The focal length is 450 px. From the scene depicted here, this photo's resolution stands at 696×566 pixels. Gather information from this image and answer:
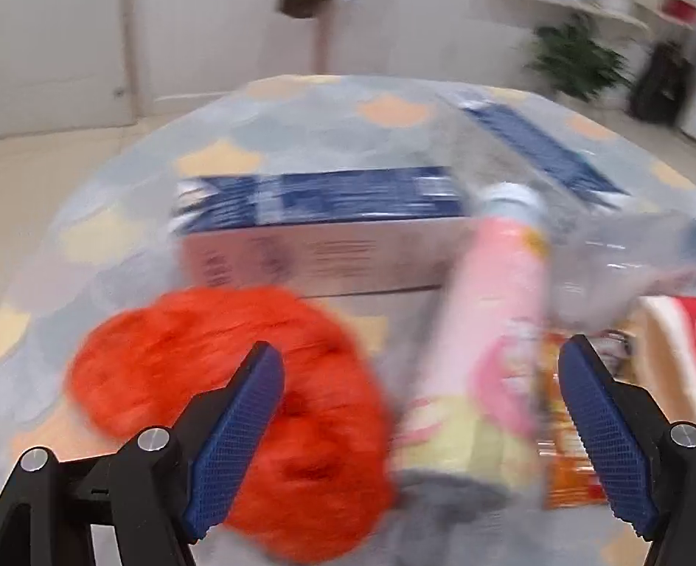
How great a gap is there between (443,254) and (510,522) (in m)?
0.127

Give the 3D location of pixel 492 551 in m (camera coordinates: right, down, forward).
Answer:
(0.053, 0.111, 0.155)

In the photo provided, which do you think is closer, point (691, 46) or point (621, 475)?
point (621, 475)

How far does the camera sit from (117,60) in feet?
4.402

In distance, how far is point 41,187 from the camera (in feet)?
4.110

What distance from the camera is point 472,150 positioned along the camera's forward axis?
0.817 ft

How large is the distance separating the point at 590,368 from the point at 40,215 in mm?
1495

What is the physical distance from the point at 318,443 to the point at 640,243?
187 mm

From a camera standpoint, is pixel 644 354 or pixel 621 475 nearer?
pixel 621 475

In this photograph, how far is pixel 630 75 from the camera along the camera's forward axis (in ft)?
6.275

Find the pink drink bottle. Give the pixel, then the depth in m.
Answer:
[497,333], 0.170 m

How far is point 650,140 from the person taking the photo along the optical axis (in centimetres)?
191.6

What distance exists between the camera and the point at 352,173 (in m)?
0.208

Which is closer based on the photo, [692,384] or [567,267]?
[692,384]

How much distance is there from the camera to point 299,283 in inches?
8.47

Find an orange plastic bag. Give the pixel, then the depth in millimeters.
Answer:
(326, 430), 143 millimeters

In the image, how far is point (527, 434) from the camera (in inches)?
5.87

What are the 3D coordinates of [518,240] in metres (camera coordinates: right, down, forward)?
(0.079, -0.019, 0.201)

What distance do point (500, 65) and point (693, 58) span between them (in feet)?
4.448
